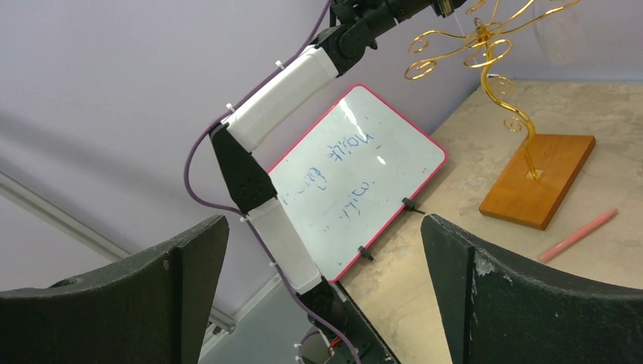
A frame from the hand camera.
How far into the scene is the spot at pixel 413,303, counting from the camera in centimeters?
I'd say 61.8 centimeters.
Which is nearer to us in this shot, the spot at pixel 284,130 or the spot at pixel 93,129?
Looks like the spot at pixel 93,129.
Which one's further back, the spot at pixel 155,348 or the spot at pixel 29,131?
The spot at pixel 29,131, I'd say.
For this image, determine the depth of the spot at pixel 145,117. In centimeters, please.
68.9 centimeters, roughly.
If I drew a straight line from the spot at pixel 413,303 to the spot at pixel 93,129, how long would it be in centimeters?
My estimate is 72.0 centimeters.
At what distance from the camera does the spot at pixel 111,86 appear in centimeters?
Depth: 64.7 centimeters.
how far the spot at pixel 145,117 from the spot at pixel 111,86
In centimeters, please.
Roughly 8.3 centimeters in a straight line.
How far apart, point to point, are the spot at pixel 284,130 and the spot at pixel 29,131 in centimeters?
Roughly 50.4 centimeters in a straight line.
